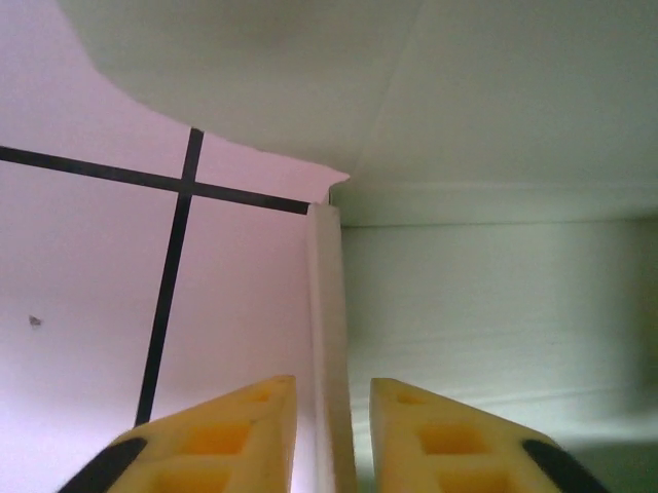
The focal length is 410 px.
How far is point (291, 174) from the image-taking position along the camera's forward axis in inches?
4.88

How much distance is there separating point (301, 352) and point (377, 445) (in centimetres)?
3.9

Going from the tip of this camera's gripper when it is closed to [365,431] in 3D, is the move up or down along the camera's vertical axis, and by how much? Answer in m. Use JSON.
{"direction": "down", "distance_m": 0.021}

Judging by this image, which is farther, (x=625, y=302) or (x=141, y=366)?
(x=625, y=302)

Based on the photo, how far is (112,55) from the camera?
0.117 metres

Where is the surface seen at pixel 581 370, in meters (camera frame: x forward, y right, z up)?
(0.135, 0.085, -0.041)

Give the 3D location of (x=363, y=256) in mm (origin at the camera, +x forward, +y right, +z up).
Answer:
(126, 11, -2)

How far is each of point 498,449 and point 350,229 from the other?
7.6 centimetres

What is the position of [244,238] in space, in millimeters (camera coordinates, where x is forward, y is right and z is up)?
(120, -24, 3)

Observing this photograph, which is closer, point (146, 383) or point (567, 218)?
point (146, 383)

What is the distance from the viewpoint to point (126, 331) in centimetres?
11.3

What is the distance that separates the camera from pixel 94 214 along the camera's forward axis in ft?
0.375

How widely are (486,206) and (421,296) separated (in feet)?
0.120

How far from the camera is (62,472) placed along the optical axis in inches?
4.25

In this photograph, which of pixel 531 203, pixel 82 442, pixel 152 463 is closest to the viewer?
pixel 152 463

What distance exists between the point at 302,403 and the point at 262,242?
0.160 feet

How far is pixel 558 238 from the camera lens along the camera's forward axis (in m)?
0.137

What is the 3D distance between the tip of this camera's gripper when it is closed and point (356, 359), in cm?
3.0

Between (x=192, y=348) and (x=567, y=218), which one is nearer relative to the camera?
(x=192, y=348)

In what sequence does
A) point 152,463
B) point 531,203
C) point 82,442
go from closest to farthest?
point 152,463 → point 82,442 → point 531,203

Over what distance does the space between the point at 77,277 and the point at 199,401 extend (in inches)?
1.91

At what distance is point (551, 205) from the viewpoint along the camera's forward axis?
0.448ft

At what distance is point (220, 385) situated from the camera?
0.381 feet

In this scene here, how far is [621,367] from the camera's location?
137 millimetres

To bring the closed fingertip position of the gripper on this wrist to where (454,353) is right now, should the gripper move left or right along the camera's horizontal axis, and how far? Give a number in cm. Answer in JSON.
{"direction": "right", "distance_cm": 3.9}

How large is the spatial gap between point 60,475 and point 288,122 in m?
0.117

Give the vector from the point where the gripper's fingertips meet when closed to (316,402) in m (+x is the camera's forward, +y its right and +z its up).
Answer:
(0.026, -0.005, -0.011)
